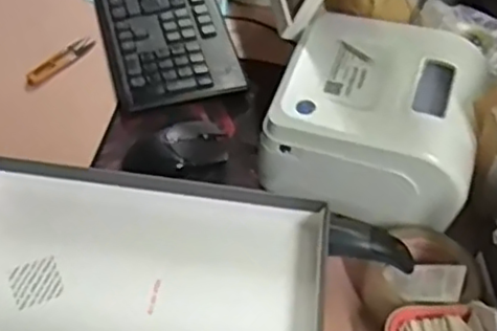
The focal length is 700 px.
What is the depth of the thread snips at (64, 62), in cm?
87.0
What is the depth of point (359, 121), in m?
0.64
